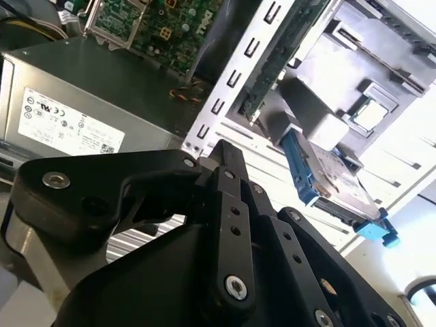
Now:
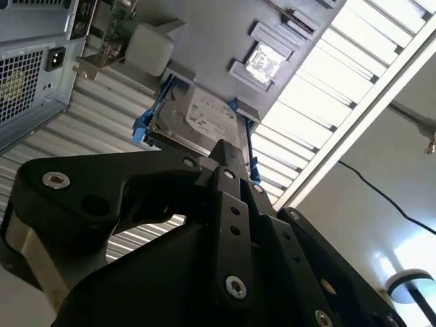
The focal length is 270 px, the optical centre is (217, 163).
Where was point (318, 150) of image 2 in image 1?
[399, 184]
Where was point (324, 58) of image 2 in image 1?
[421, 108]
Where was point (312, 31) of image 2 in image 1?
[422, 90]
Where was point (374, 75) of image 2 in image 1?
out of view
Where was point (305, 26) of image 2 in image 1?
[417, 86]
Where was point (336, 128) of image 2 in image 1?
[419, 166]
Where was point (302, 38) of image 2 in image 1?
[410, 94]
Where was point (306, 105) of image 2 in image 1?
[397, 148]
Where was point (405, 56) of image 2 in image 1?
out of view
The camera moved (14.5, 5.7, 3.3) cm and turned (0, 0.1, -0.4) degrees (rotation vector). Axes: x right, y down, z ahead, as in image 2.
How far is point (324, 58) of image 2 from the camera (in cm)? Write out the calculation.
In image 1: (421, 108)
Lens distortion: small
Corrected for the turn = (421, 108) rotated by (0, -0.1, 0.4) degrees = (421, 109)
Shift in x = 421 - 324 = 97 px
Pixels from centre = 421 - 217 = 204 px
Depth = (focal length * move right - pixels from centre * move ahead) / shift = (270 * 14.5 - 204 * 3.3) / 97 = (3915 - 673.2) / 97 = 3241.8 / 97 = 33.4 cm
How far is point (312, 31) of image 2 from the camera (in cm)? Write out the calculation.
In image 1: (422, 90)
Lens distortion: small
Corrected for the turn = (422, 90) rotated by (0, -0.1, 0.4) degrees = (422, 92)
Shift in x = 422 - 312 = 110 px
Pixels from centre = 422 - 217 = 205 px
Depth = (focal length * move right - pixels from centre * move ahead) / shift = (270 * 14.5 - 205 * 3.3) / 110 = (3915 - 676.5) / 110 = 3238.5 / 110 = 29.4 cm
